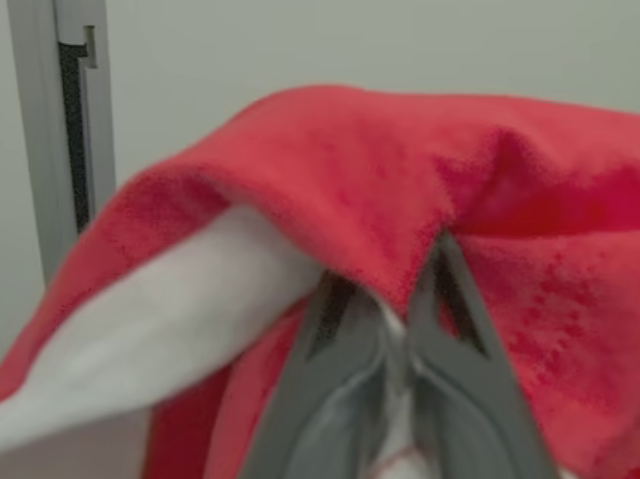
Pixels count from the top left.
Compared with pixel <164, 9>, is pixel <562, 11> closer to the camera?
No
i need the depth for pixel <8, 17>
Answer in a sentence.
From where the picture was taken, pixel <8, 17> is about 0.553 metres away.
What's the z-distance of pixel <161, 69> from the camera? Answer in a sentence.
The estimated depth of pixel <161, 69> from the camera is 0.623 metres.
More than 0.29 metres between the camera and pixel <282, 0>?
Yes
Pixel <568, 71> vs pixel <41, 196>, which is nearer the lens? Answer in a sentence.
In this photo, of pixel <568, 71> and pixel <41, 196>, the one closer to the camera is pixel <41, 196>.
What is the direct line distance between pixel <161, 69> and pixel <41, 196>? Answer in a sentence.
The distance from pixel <161, 69> to pixel <41, 196> is 0.142 metres.
